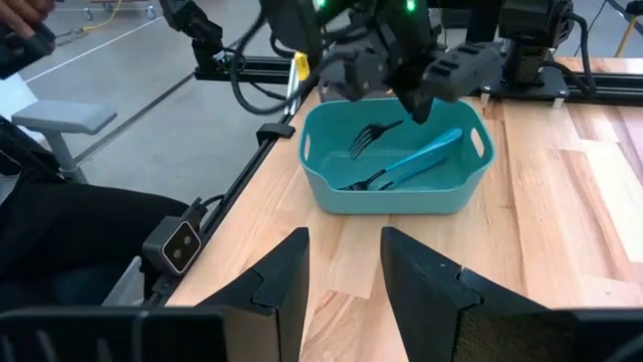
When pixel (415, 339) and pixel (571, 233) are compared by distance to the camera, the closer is pixel (415, 339).
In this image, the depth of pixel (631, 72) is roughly 55 cm.
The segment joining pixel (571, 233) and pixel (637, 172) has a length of 15 cm.
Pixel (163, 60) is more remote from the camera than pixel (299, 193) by 266 cm.
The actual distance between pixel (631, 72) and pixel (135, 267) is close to 112 cm.
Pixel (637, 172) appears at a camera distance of 39 cm.
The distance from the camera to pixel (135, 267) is 83 cm.
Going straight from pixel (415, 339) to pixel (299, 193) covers 35 cm.
